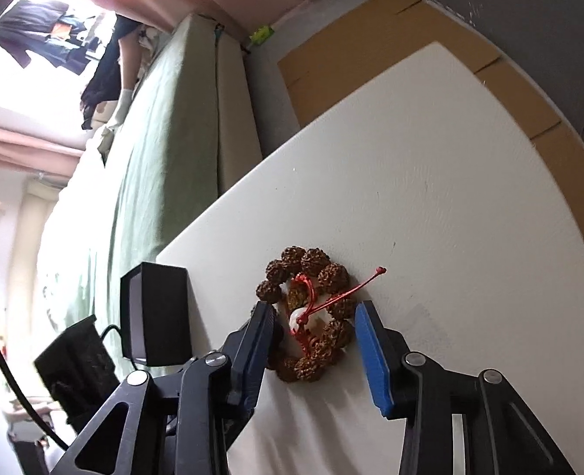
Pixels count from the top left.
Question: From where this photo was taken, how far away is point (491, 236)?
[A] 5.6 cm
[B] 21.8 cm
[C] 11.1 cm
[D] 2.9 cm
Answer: C

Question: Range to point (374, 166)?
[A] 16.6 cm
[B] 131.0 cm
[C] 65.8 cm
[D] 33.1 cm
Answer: A

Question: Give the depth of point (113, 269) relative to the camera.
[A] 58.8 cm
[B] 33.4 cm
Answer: A

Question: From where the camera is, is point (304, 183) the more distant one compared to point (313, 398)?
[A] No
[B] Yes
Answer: B

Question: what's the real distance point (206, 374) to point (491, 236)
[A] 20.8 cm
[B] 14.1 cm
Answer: B

